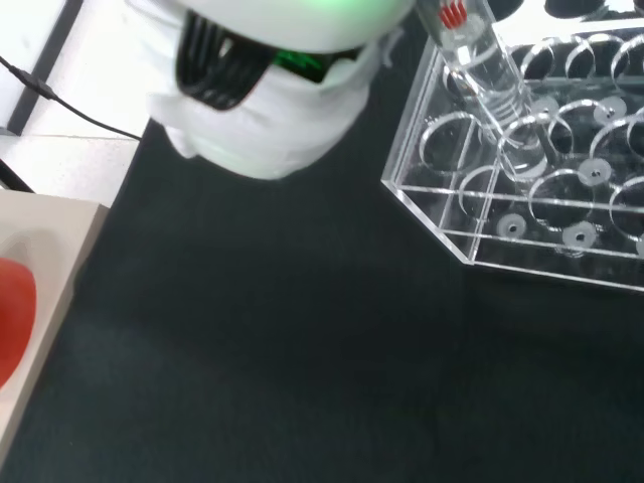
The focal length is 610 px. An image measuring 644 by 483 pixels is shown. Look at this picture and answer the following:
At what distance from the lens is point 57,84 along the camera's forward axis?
1999 mm

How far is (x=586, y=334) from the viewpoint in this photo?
0.692 feet

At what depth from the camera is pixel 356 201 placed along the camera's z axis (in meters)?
0.281

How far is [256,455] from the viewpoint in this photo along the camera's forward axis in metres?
0.260

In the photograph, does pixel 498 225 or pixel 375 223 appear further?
pixel 375 223

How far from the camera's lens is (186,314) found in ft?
1.016

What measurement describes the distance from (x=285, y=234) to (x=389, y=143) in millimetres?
66

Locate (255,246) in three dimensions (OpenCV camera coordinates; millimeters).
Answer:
(-35, 2, 303)

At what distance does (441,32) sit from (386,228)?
11.2 centimetres

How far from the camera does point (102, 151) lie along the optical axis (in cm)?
177.8

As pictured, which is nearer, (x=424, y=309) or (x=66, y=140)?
(x=424, y=309)

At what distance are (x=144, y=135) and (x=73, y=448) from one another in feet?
0.605

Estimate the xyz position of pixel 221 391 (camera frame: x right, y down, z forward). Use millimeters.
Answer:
(-47, 68, 281)

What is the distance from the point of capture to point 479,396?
221mm

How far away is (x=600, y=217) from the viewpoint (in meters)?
0.222

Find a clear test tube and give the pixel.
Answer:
[483, 72]

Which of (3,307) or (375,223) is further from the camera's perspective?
(3,307)

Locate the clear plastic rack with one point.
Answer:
[522,202]

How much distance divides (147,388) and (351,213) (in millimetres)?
134
